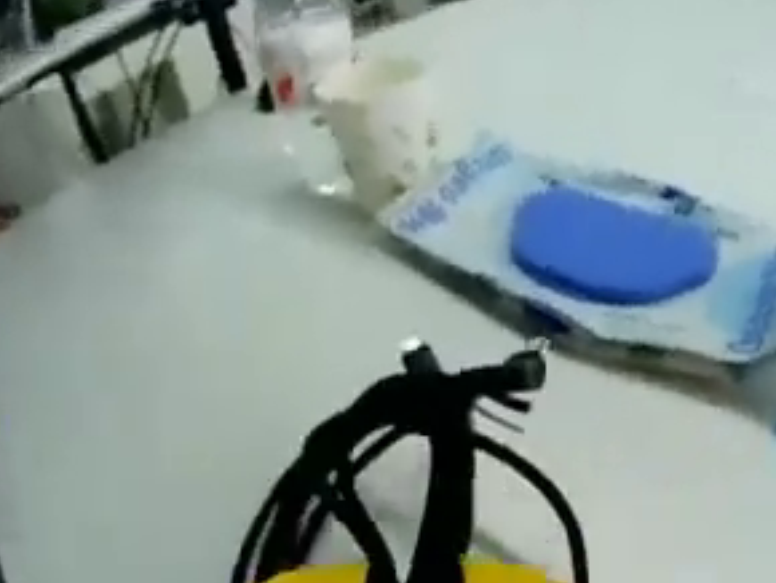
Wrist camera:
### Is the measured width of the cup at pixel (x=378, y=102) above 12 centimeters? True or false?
false

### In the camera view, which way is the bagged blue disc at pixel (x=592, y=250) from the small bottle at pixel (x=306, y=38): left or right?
right

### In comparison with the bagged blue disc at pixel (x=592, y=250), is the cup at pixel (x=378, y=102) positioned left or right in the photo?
left

